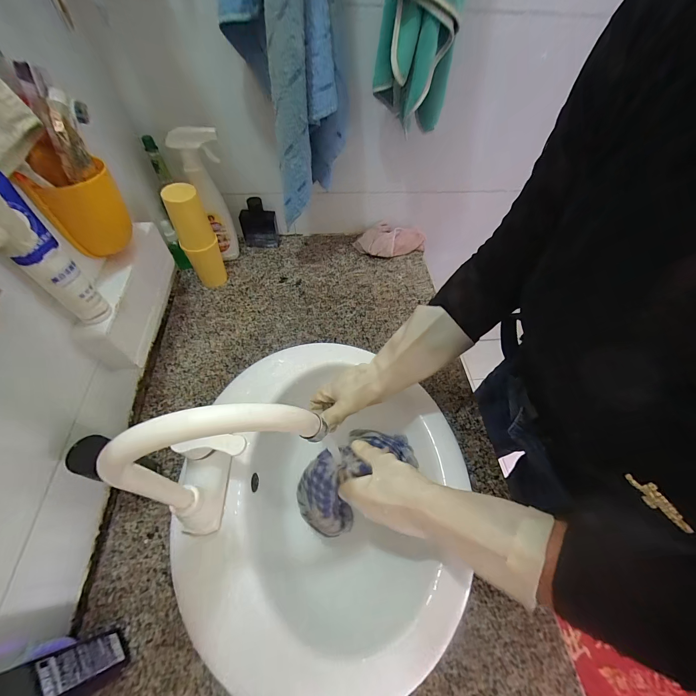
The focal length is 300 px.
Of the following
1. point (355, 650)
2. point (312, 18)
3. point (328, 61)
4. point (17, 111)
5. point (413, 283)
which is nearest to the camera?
point (17, 111)

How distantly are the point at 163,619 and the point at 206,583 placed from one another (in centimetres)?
6.1

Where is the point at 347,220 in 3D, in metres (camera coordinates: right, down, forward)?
(-0.002, -0.348, 0.818)

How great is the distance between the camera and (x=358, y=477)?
1.252ft

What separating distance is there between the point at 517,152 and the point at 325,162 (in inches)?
19.47

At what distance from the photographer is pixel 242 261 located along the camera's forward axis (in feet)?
2.42

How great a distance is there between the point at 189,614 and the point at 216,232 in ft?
2.18

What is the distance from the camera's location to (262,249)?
2.515 ft

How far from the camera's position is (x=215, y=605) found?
0.37 m

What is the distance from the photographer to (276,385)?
1.792 ft

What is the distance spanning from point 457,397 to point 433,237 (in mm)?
565

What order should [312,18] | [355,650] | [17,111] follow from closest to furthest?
1. [17,111]
2. [355,650]
3. [312,18]

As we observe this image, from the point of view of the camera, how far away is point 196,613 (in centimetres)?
36.8

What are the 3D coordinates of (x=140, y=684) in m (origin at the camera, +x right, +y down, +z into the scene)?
(-0.237, 0.385, 0.342)

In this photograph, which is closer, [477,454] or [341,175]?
[477,454]

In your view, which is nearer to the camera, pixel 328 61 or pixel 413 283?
pixel 328 61

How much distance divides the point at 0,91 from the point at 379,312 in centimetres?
58.0

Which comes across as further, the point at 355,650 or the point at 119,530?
the point at 119,530

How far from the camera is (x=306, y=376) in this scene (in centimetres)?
56.3

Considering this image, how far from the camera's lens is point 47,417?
1.200 feet

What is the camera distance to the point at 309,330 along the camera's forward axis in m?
0.63

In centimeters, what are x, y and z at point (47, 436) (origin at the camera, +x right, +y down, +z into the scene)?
(-36.3, 10.7, 36.1)

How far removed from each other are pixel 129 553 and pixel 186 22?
89.0cm
